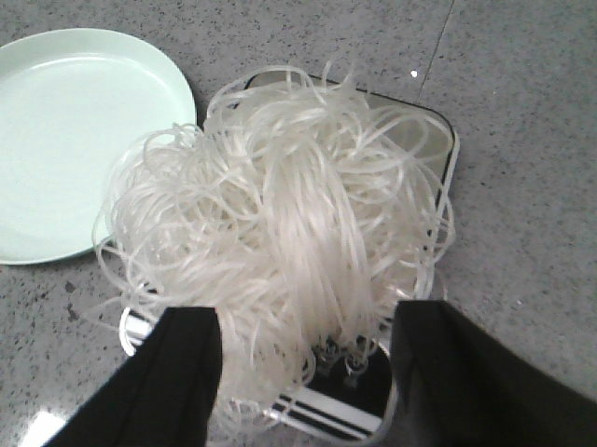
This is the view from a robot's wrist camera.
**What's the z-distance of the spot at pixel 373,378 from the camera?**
Roughly 23.4 cm.

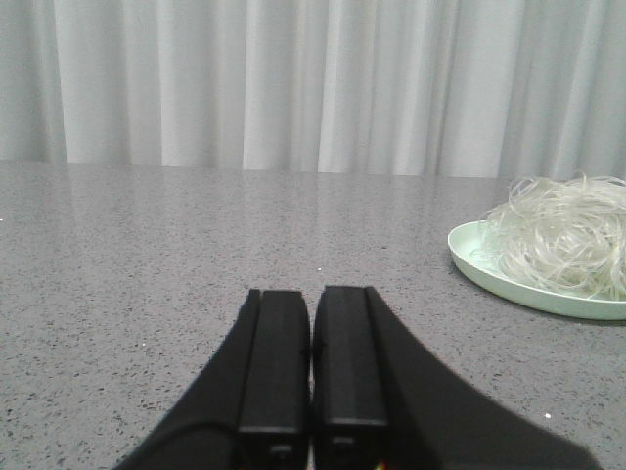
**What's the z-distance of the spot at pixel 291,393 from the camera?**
Roughly 7.9 cm.

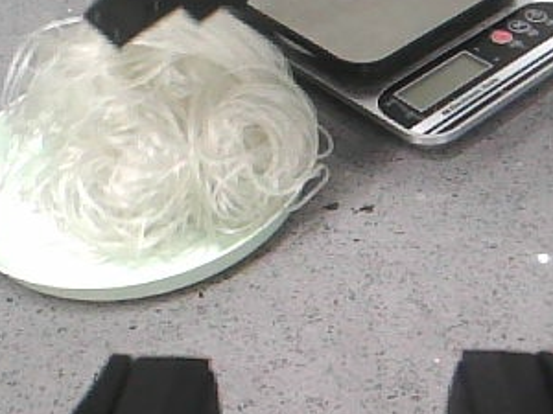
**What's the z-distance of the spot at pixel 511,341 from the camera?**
Roughly 36.6 cm.

